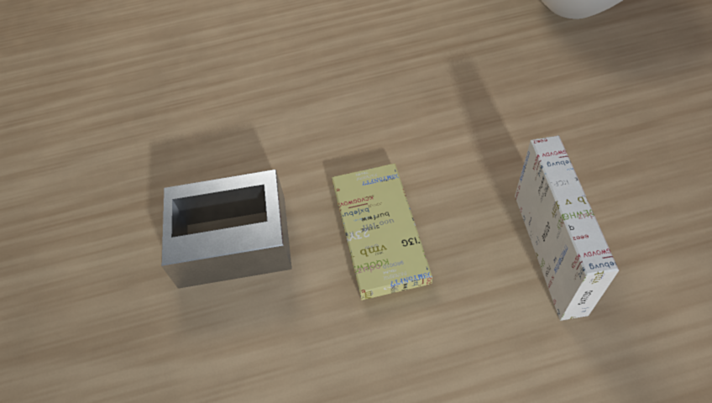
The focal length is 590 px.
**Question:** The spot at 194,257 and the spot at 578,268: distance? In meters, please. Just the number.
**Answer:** 0.19

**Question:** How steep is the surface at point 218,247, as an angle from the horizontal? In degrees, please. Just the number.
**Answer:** 0

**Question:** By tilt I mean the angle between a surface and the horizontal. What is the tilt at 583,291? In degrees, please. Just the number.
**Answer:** 90

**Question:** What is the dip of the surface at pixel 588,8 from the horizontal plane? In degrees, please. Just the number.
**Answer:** 58

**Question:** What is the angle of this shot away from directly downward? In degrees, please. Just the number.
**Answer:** 33

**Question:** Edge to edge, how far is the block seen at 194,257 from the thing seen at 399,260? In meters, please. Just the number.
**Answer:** 0.03

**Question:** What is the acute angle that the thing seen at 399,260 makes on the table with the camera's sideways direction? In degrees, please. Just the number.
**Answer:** 77

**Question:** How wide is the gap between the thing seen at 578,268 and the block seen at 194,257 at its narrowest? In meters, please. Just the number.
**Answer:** 0.13

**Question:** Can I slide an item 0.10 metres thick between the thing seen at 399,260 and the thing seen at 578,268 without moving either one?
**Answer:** Nope.

